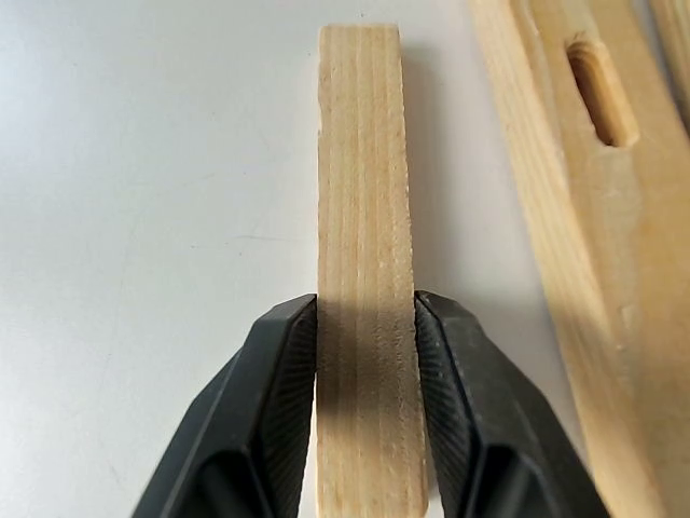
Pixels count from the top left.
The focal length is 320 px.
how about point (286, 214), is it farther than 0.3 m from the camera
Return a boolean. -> False
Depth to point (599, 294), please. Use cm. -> I'd estimate 8.5 cm.
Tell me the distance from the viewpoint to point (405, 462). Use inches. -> Close to 3.2 in.
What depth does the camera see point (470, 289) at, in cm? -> Roughly 11.2 cm from the viewpoint.
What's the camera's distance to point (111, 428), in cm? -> Close to 10.1 cm.
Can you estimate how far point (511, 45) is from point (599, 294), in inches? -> Somewhere around 3.4 in.
